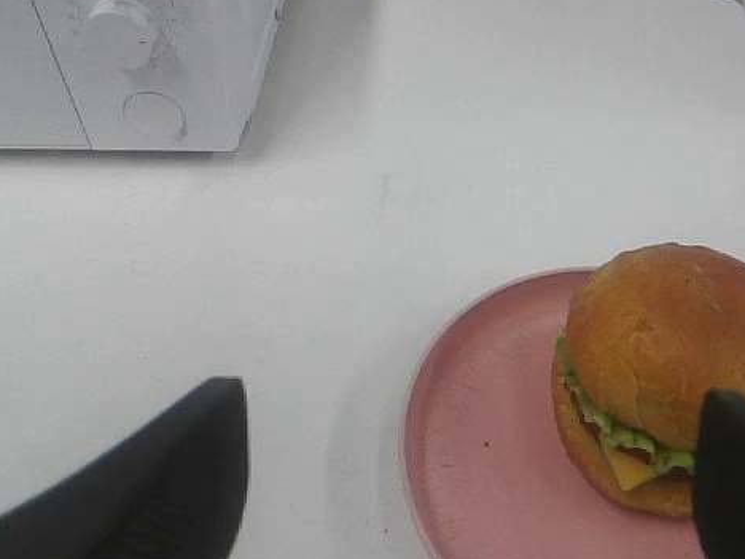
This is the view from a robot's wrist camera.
- With depth held fixed, what translation aligns the gripper with the pink plate at (483, 469) in cm?
- 0.5 cm right / 16.6 cm down
- what sideways move puts the gripper in line with the burger at (682, 375) in cm?
- 8.2 cm right
- In this picture, how far from the camera is the burger at (682, 375) in cm?
- 31.3 cm
- Forward gap along the gripper's pointing direction between gripper tips and the pink plate at (483, 469) in cm?
- 20.9 cm
